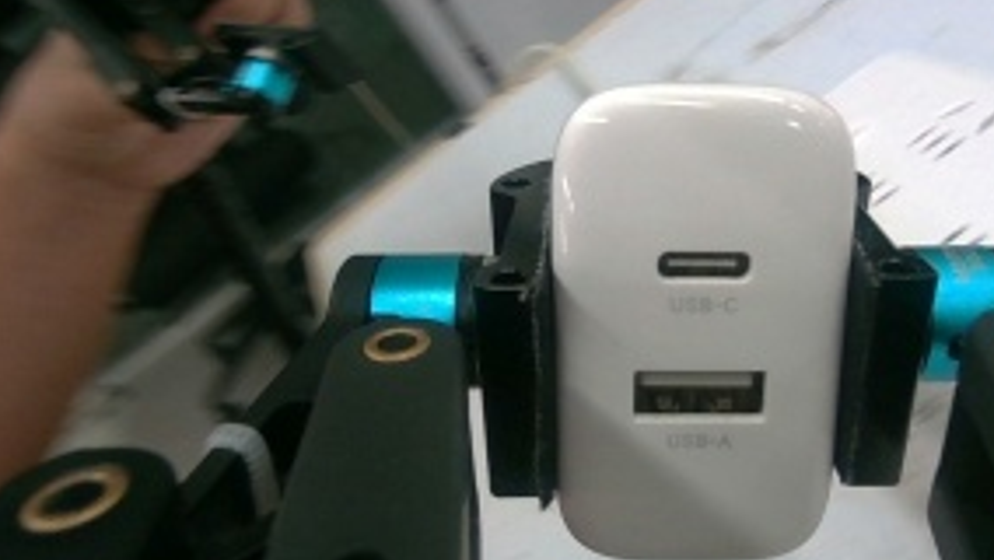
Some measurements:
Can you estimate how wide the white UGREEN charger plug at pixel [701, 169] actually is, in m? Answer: 0.03m.
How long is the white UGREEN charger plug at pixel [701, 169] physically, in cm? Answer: 6cm.
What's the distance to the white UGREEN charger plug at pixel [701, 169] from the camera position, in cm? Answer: 9cm.
